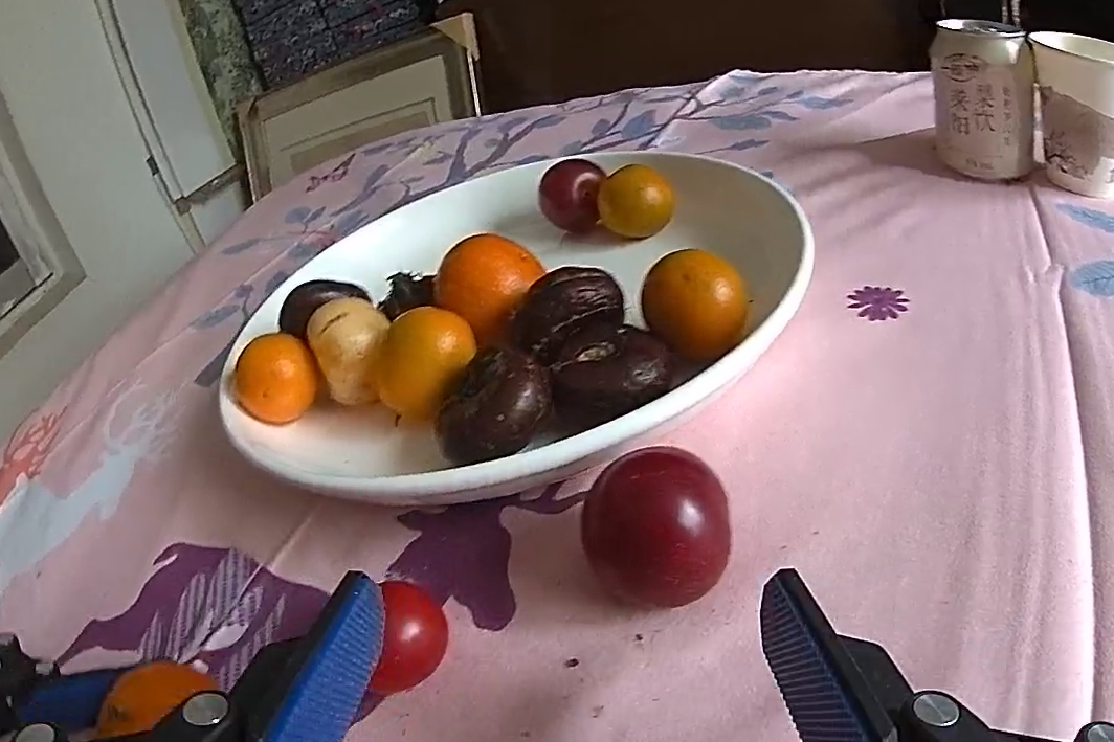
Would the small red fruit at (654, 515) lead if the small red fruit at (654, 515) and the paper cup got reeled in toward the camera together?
Yes.
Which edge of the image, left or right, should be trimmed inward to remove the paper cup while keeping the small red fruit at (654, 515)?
Right.
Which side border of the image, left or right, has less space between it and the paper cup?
Right.
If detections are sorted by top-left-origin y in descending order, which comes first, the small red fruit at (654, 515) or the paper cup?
The small red fruit.
